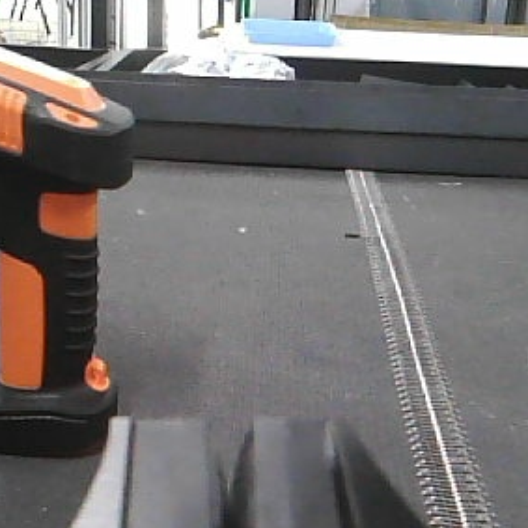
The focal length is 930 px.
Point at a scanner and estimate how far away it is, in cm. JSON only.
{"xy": [27, 249], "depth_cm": 40.2}
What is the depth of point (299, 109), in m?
0.914
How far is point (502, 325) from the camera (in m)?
0.582
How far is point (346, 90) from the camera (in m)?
0.914
